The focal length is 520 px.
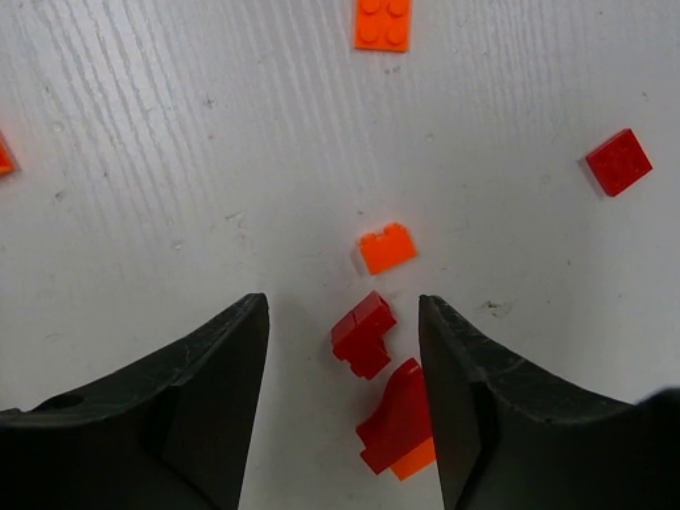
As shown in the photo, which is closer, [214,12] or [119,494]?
[119,494]

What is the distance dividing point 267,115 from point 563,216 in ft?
0.330

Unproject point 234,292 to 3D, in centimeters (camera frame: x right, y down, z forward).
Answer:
(-3.3, 1.2, 16.6)

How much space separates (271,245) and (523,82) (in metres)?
0.094

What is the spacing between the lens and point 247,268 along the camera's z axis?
0.539ft

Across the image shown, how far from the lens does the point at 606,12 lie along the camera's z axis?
15.5 centimetres

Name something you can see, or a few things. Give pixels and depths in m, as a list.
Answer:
- red brick (365,333): 0.157 m
- orange brick (387,249): 0.160 m

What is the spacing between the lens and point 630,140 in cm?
16.1

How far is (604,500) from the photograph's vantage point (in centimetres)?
4.3

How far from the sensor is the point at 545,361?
0.178 meters

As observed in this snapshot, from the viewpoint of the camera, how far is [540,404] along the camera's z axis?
6.9 cm

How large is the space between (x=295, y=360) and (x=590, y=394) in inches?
4.35

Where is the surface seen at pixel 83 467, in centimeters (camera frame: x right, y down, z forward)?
(-2.7, 2.3, 5.6)

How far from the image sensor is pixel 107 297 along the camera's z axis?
164 mm

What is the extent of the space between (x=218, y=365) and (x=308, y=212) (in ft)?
0.228

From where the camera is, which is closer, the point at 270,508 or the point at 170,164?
the point at 170,164

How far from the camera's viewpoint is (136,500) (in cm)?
6.9

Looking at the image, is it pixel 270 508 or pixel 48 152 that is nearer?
pixel 48 152
